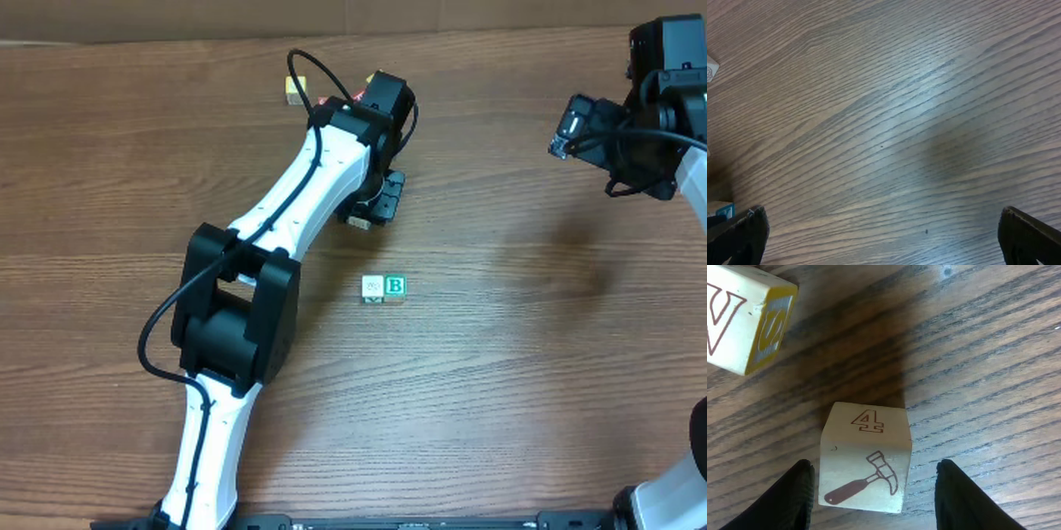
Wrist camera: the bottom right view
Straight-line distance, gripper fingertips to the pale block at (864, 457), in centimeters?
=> 0.9 centimeters
